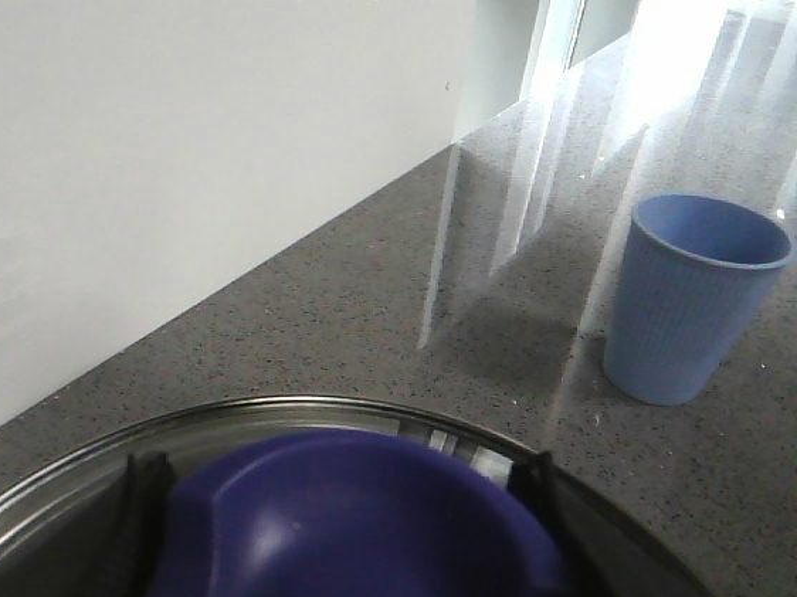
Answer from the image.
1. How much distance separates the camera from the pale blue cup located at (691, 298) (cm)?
36.3 cm
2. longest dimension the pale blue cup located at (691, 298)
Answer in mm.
119 mm
